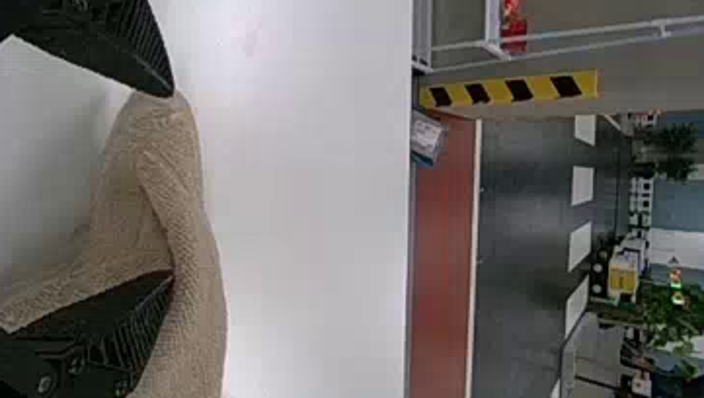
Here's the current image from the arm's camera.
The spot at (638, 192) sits 13.29 m from the camera.
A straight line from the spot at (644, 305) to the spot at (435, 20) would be 7.96 m long.
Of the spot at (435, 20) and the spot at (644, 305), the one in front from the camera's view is the spot at (435, 20).
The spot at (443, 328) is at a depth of 2.66 m.
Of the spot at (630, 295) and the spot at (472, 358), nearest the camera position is the spot at (472, 358).
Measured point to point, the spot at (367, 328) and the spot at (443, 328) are 2.36 m apart.
